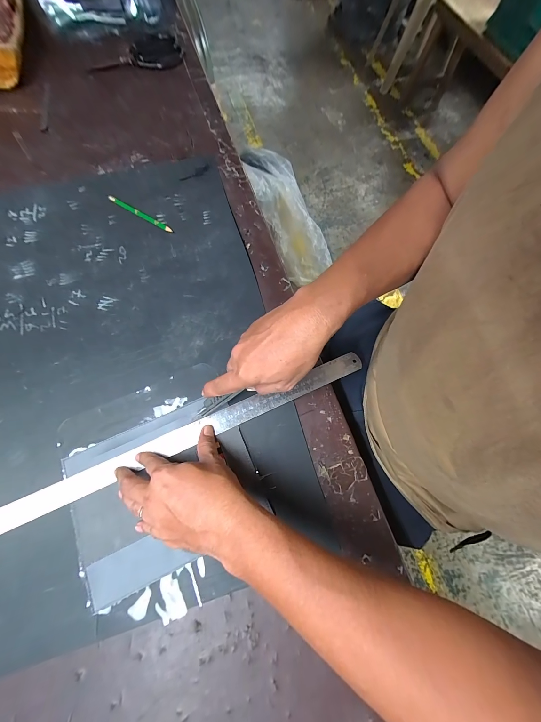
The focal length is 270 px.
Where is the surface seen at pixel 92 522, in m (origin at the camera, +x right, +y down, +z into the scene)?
(-0.211, 0.191, 0.320)

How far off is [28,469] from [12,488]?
0.025m

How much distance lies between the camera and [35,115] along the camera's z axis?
56.7 cm

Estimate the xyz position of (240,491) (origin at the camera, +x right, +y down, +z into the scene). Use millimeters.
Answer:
(-28, 121, 252)

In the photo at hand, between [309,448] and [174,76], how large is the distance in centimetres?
87.1

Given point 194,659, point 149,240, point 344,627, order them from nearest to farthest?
point 344,627 < point 194,659 < point 149,240

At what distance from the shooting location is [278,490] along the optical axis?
1.101ft

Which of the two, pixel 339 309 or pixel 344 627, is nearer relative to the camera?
pixel 344 627

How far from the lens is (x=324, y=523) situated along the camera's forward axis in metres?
0.333

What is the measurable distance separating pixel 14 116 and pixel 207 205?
0.481 meters

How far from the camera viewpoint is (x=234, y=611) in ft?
0.988

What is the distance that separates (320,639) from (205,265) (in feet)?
1.475

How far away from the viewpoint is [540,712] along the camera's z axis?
154 mm

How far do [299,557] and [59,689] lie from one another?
308 millimetres

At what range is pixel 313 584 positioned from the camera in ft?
0.670

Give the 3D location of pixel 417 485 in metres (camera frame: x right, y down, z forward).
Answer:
(0.195, 0.166, 0.358)

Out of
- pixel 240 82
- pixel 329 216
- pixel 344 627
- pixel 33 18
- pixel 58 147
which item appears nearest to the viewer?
pixel 344 627

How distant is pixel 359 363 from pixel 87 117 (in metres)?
0.720

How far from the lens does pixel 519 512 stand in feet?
0.727

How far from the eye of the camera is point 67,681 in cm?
27.9

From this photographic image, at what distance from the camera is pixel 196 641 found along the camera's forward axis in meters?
0.292

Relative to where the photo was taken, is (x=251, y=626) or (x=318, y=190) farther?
(x=318, y=190)

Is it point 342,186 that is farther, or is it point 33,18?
point 342,186
